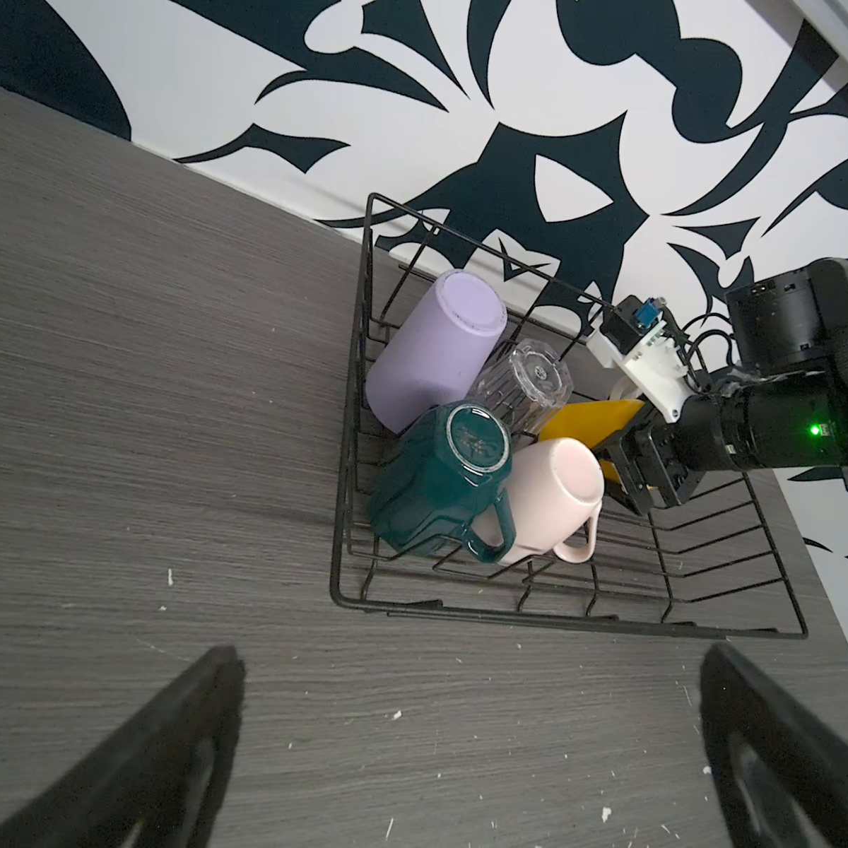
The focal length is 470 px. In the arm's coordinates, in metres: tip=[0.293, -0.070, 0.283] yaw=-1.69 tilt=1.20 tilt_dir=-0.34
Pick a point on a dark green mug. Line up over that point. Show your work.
Dark green mug: pixel (437, 487)
Where the gripper would land: (237, 768)
Offset right in the picture ≈ 0.067 m
Offset up in the picture ≈ 0.133 m
Picture right, in the arm's axes = (cos(yaw), sin(yaw)) = (cos(-1.69), sin(-1.69)) = (-0.119, -0.993)
Picture up, in the arm's axes = (-sin(yaw), cos(yaw)) = (0.993, -0.119)
Move = offset right × picture right + offset up × picture up = 0.067 × (-0.119, -0.993) + 0.133 × (0.993, -0.119) = (0.124, -0.082) m
Target = tip + move = (0.293, -0.070) + (0.124, -0.082) = (0.417, -0.152) m
Distance to move = √(0.124² + (-0.082)²) = 0.149 m
Already lined up (within 0.02 m)? 0.149 ≥ 0.02, so no
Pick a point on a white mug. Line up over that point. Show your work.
White mug: pixel (555, 484)
Where the gripper would land: (237, 768)
Offset right in the picture ≈ 0.155 m
Offset up in the picture ≈ 0.153 m
Picture right, in the arm's axes = (cos(yaw), sin(yaw)) = (cos(-1.69), sin(-1.69)) = (-0.119, -0.993)
Picture up, in the arm's axes = (-sin(yaw), cos(yaw)) = (0.993, -0.119)
Move = offset right × picture right + offset up × picture up = 0.155 × (-0.119, -0.993) + 0.153 × (0.993, -0.119) = (0.133, -0.172) m
Target = tip + move = (0.293, -0.070) + (0.133, -0.172) = (0.426, -0.242) m
Distance to move = √(0.133² + (-0.172)²) = 0.217 m
Already lined up (within 0.02 m)? 0.217 ≥ 0.02, so no
